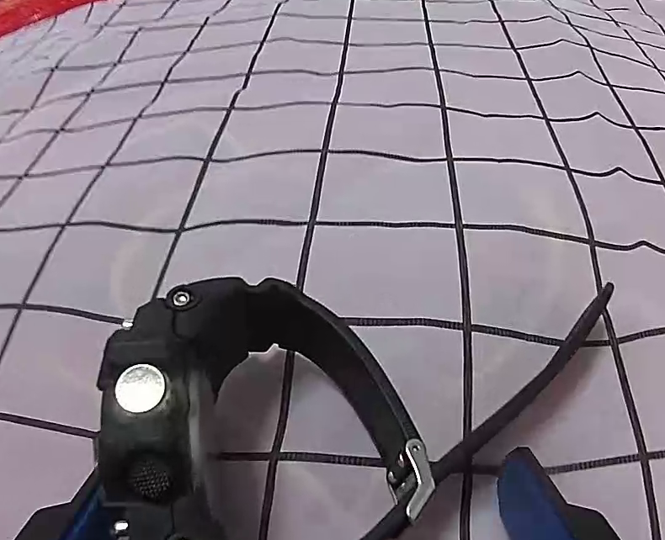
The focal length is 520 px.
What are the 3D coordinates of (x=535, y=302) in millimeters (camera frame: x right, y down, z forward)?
(59, 8, 142)

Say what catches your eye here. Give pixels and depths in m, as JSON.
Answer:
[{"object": "watch", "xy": [250, 448], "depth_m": 0.119}]

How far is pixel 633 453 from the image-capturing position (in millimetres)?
107

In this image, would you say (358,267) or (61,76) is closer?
(358,267)

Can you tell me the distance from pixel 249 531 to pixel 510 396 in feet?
0.236

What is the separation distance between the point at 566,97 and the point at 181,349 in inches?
8.55

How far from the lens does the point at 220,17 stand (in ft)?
1.056

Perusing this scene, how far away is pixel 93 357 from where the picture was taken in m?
0.141

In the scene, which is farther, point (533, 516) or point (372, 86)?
point (372, 86)

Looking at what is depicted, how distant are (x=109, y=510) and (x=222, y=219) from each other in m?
0.115

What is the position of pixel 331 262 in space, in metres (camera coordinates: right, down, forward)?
(0.000, -0.002, 0.158)

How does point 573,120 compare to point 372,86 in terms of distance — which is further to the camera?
point 372,86

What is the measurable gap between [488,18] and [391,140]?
0.166m

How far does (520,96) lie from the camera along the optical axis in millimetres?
223

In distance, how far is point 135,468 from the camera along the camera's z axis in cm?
7.5

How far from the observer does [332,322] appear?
11.3 centimetres

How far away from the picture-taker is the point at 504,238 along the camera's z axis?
160 millimetres

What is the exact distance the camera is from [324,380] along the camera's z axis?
0.427ft
